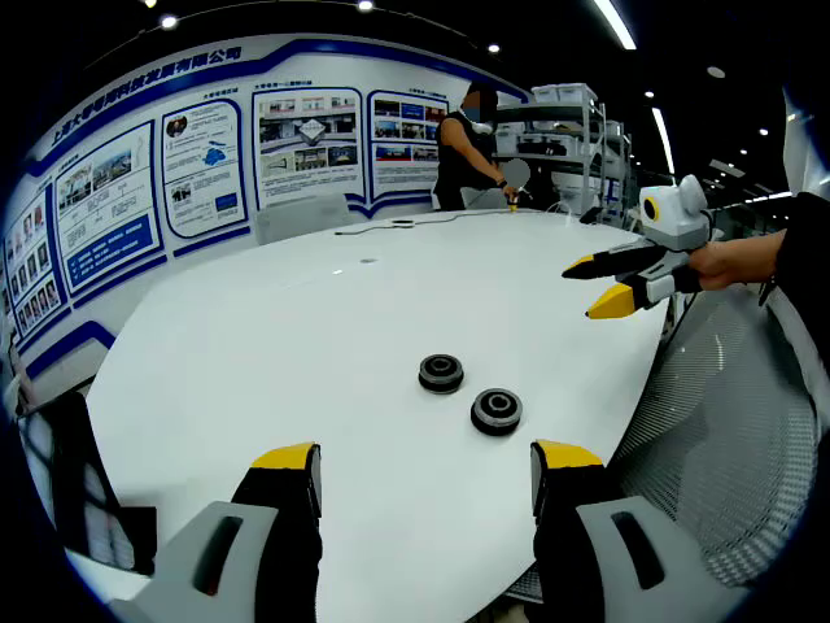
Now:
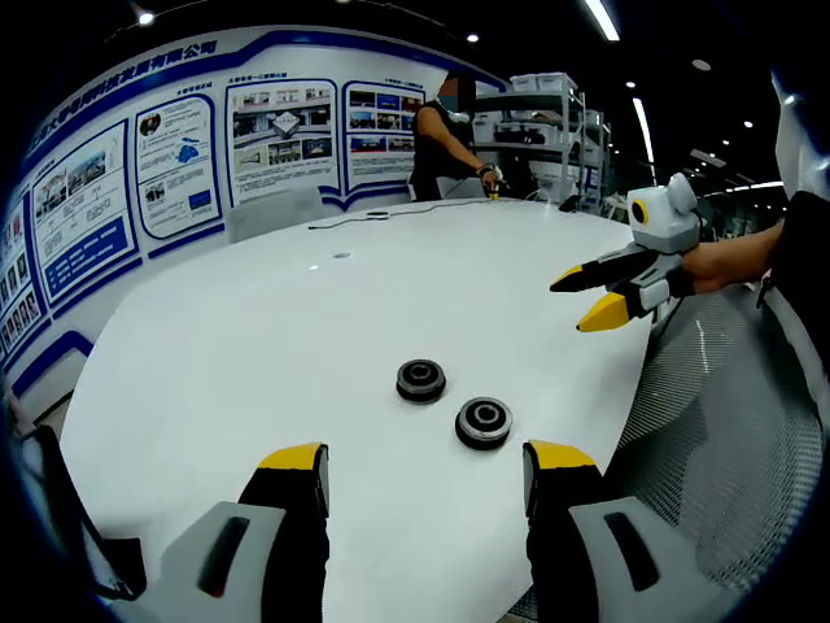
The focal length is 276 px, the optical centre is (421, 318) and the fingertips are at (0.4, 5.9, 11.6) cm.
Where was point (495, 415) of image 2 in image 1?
[507, 404]
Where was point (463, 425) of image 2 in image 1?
[478, 412]
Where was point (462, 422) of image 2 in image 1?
[477, 410]
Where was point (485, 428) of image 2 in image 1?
[498, 415]
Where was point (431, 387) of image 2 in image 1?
[450, 378]
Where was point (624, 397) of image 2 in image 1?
[632, 393]
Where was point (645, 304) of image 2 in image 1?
[651, 297]
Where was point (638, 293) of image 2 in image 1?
[645, 286]
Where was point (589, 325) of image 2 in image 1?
[598, 312]
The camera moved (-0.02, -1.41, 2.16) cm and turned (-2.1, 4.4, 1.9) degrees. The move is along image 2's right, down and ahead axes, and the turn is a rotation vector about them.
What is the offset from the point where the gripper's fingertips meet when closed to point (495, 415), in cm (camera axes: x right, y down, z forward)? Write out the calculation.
Same point in image 1: (507, 404)
Lens distortion: small
With the camera's turn undone = (507, 404) rotated by (2.1, -4.4, -1.9) degrees = (486, 389)
Disparity in y = 389 - 415 = -26 px
Pixels from centre = 389 - 318 = 71 px
Depth = (focal length · move down - pixels from centre · move ahead) / disparity = (276 · (-1.41) - 71 · 2.16) / (-26) = (-389.16 - 153.36) / (-26) = -542.52 / (-26) = 20.9 cm
Right of the camera ≈ 6.0 cm
Down from the camera ≈ 7.8 cm
From the fingertips = (right, down, depth) - fingertips = (6.0, 7.8, 20.9) - (0.4, 5.9, 11.6) = (5.6, 1.9, 9.3) cm
Between the fingers? no
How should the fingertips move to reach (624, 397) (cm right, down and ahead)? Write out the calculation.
Same point in image 1: (632, 393)
Lens distortion: too large to triangulate
Depth by eye ≈ 22.0 cm
Right of the camera ≈ 21.0 cm
Down from the camera ≈ 8.2 cm
From the fingertips = (right, down, depth) - fingertips = (21.0, 8.2, 22.0) - (0.4, 5.9, 11.6) = (20.6, 2.3, 10.4) cm
Between the fingers? no
